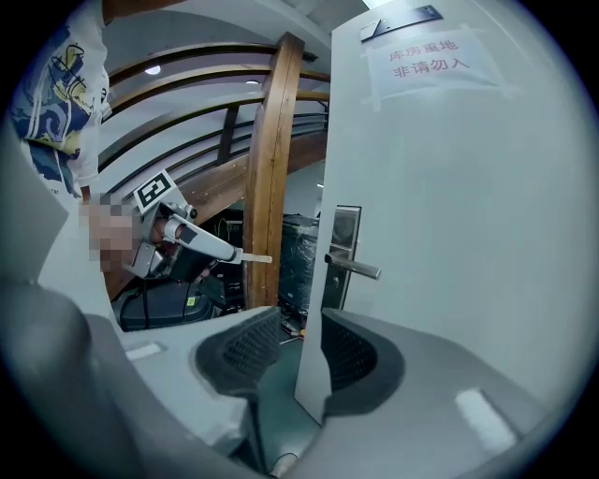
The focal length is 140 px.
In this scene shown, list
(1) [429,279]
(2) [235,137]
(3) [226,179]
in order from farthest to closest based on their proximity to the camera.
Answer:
(2) [235,137] → (3) [226,179] → (1) [429,279]

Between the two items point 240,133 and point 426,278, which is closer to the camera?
point 426,278

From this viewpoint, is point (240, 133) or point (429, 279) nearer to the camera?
point (429, 279)

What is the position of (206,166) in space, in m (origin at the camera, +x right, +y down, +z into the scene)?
(-1.210, -0.918, 1.503)

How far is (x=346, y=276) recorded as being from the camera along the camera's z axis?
13.26 inches

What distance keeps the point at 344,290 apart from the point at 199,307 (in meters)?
0.591

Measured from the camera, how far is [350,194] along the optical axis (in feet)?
1.074

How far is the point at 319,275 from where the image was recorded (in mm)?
417

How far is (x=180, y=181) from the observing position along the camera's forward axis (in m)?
1.335

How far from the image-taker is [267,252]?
66.0 centimetres

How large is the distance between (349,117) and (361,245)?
0.344 meters

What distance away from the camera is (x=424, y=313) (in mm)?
201

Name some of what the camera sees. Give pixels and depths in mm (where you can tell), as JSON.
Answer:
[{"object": "thin pale strip", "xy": [252, 258], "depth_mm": 208}, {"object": "paper notice", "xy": [436, 59]}]

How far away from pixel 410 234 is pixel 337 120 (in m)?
0.364

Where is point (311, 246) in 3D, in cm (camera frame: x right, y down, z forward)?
(7.9, 6.1, 106.7)

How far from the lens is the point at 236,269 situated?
3.756ft

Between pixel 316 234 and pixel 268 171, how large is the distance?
60.7 centimetres

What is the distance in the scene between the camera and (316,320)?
0.434 m
